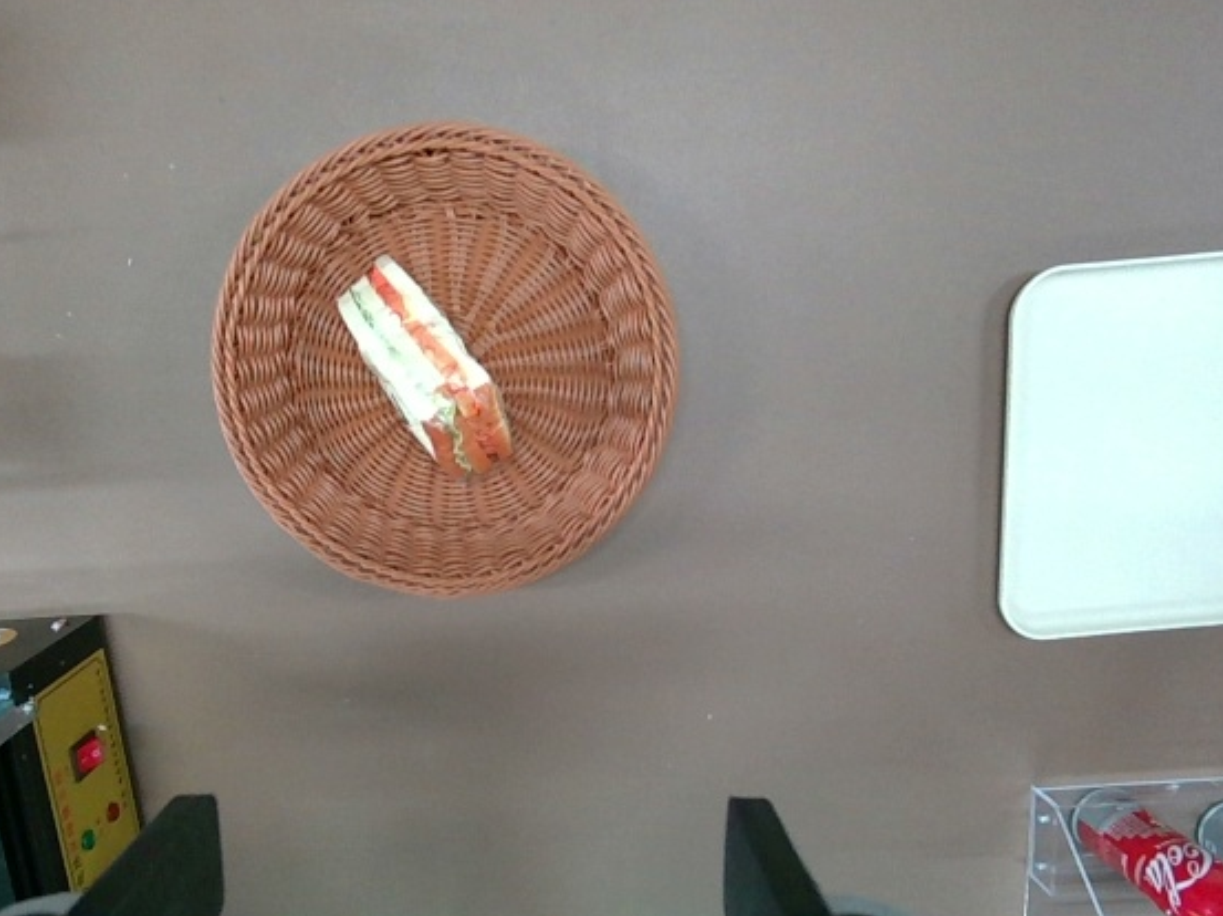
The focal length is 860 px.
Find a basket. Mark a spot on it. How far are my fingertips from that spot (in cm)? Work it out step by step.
Where the fingertips would meet: at (479, 810), depth ≈ 16.3 cm
Basket: at (516, 242), depth ≈ 56.6 cm
Forward = object depth - fingertip depth = 56.6 - 16.3 = 40.3 cm
Right of the fingertips ≈ -0.6 cm
Down from the fingertips ≈ -24.6 cm
Straight-line distance = √(forward² + right² + down²) = √(40.3² + (-0.6)² + (-24.6)²) = 47.2 cm
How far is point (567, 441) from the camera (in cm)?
59.3
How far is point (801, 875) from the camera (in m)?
0.120
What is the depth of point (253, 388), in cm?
56.0
